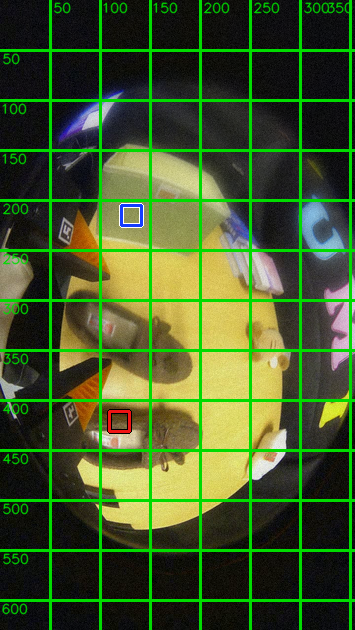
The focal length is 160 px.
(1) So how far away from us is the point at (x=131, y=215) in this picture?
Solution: 26.0 centimetres
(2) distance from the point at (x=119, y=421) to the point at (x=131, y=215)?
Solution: 35.2 centimetres
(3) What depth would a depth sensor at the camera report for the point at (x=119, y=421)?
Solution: 17.8 centimetres
